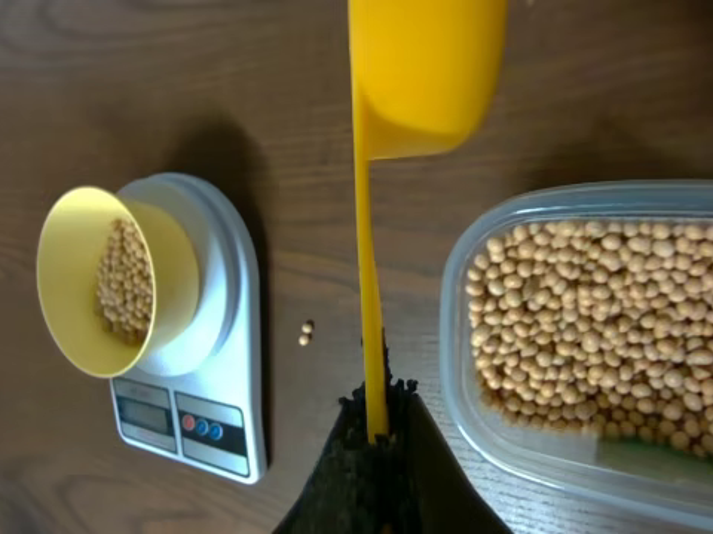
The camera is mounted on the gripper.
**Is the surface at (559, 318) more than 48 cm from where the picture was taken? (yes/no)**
No

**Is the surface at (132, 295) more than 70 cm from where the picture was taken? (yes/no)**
No

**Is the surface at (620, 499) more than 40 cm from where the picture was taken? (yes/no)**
No

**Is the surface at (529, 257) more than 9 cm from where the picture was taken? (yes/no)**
Yes

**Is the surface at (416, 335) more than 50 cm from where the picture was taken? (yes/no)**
No

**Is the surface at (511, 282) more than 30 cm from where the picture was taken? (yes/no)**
No

